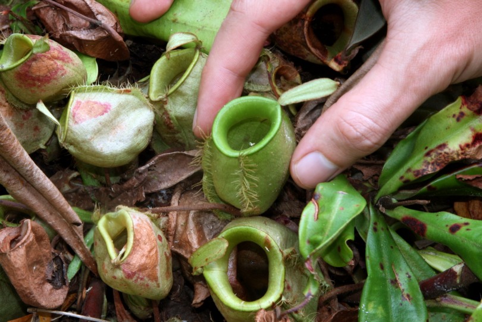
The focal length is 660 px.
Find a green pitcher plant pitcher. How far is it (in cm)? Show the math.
Pixel: (248, 154)
Edges: (236, 206), (262, 97)
Size in the image = sqrt((262 - 236)**2 + (206 - 97)**2) = 112 px
Actual size ~ 4.6 cm
Distance from the camera = focal length * actual size / size in the image = 660 * 4.6 / 112 = 27.1 cm
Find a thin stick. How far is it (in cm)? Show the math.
Pixel: (197, 207)
Edges: (143, 209), (238, 209)
Size in the image = 238 - 143 = 95 px
Actual size ~ 4.0 cm
Distance from the camera = focal length * actual size / size in the image = 660 * 4.0 / 95 = 27.8 cm
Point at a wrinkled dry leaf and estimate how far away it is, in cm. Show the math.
Pixel: (132, 187)
Edges: (65, 196), (199, 165)
Size in the image = sqrt((199 - 65)**2 + (196 - 165)**2) = 138 px
Actual size ~ 6.2 cm
Distance from the camera = focal length * actual size / size in the image = 660 * 6.2 / 138 = 29.7 cm
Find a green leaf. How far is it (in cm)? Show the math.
Pixel: (388, 280)
Edges: (371, 206), (398, 321)
Size in the image = sqrt((398 - 371)**2 + (321 - 206)**2) = 118 px
Actual size ~ 4.7 cm
Distance from the camera = focal length * actual size / size in the image = 660 * 4.7 / 118 = 26.3 cm
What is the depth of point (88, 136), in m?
0.274
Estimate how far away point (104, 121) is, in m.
0.278
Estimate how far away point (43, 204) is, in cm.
26.4
